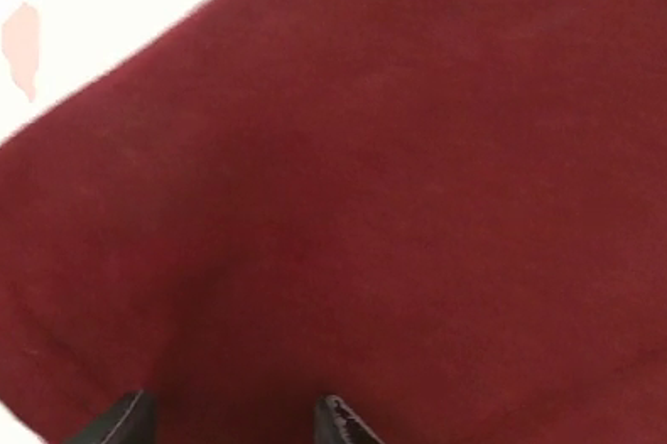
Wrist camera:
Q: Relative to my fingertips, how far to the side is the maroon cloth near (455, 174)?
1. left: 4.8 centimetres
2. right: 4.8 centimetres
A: 2. right: 4.8 centimetres
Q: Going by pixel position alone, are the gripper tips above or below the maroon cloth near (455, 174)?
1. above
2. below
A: 2. below
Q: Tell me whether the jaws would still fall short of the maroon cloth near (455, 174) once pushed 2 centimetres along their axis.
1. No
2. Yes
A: 2. Yes
